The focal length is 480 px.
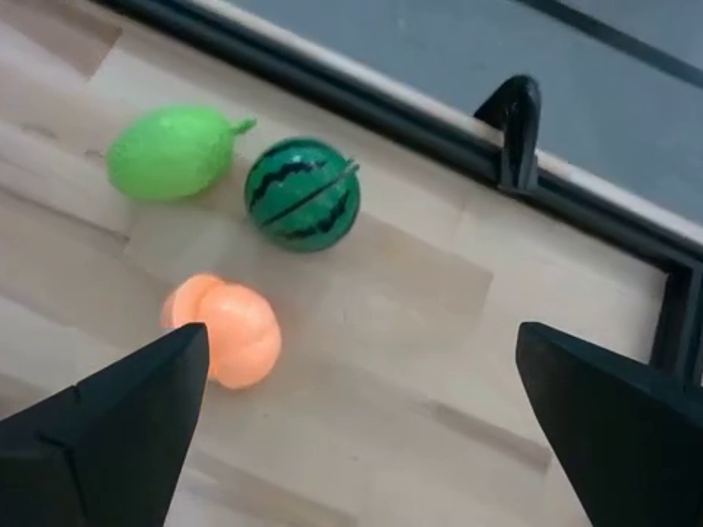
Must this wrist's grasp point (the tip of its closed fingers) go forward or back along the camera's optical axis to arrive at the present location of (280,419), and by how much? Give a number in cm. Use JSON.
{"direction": "forward", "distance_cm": 15.3}

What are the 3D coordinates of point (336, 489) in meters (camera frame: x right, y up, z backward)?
(-0.009, -0.123, -0.260)

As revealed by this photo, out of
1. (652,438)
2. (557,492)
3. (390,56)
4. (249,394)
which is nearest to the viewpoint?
(652,438)

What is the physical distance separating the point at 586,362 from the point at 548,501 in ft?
0.79

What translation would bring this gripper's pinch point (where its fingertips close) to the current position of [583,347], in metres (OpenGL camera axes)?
(0.038, 0.002, 0.017)

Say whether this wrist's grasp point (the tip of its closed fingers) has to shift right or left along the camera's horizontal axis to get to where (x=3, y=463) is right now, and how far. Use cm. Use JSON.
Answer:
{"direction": "left", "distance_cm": 4.0}

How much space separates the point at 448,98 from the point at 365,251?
1.18 meters

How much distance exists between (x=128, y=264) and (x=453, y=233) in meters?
0.20

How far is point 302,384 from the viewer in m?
0.27

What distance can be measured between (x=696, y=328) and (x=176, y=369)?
1.098 feet

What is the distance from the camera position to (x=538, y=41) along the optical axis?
145.3 cm

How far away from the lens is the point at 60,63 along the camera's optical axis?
11.03 inches

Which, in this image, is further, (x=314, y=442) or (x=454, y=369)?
(x=454, y=369)

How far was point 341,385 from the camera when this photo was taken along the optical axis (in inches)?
10.74

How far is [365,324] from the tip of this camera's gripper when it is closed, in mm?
174

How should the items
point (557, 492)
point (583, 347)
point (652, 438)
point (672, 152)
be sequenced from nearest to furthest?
point (652, 438), point (583, 347), point (557, 492), point (672, 152)

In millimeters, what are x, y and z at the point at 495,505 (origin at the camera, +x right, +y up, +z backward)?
(82, -138, -275)

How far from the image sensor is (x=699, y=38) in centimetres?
157.8

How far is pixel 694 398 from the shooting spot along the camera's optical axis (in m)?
0.07

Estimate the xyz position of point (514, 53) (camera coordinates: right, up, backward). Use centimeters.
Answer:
(48.3, 62.3, -142.7)

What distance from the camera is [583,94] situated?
1440 mm

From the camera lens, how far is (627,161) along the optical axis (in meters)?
1.41

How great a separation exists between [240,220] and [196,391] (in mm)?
196

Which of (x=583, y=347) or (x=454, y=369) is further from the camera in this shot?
(x=454, y=369)

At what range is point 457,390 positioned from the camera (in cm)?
28.5

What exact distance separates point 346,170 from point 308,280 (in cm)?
7.3
